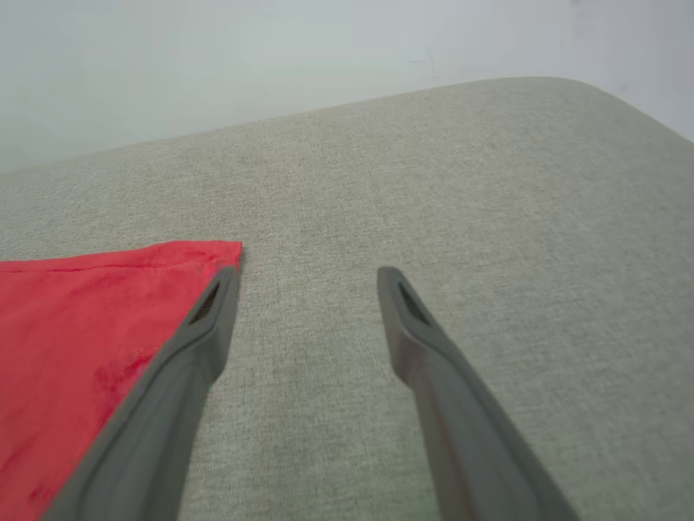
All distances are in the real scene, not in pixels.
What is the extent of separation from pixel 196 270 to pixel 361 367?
0.103m

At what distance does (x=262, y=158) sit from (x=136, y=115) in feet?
1.029

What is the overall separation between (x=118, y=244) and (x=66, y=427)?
116 millimetres

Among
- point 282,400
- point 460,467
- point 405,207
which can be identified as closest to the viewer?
point 460,467

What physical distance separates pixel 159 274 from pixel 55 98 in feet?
1.417

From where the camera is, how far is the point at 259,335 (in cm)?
16.5

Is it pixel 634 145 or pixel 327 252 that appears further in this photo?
pixel 634 145

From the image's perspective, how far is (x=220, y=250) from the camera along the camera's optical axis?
0.646 ft

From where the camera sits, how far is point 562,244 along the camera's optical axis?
0.648 ft

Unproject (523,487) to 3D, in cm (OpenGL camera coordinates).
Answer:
(2.8, -3.6, -5.9)

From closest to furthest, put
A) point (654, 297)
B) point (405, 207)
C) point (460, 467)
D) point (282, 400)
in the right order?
point (460, 467) → point (282, 400) → point (654, 297) → point (405, 207)

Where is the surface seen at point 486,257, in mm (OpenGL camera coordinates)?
(71, 2, -193)

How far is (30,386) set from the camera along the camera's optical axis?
15.0 centimetres

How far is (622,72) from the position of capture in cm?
55.0

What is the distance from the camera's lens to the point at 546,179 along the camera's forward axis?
0.771ft

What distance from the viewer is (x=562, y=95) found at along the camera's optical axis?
0.323 meters

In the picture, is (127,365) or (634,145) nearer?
(127,365)

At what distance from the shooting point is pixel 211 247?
0.199m

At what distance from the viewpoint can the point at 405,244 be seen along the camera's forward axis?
20.0cm

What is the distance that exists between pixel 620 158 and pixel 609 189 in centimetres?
4.1

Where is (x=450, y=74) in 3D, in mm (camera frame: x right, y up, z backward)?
(143, 258, -506)

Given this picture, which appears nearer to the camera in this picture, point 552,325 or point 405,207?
point 552,325

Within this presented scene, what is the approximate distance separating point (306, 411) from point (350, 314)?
1.93 inches
